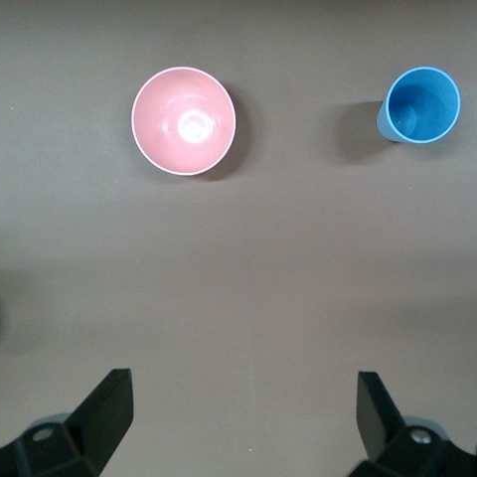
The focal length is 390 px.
**Question:** What's the minimum gripper opening that fits around the bowl @ (184,114) (inches)? Reply in plain English.
**Answer:** About 5 inches.

**Question:** Estimate how far from the lens the bowl @ (184,114) is. (in inches) Reply in plain English.
**Answer:** Depth: 21 inches.

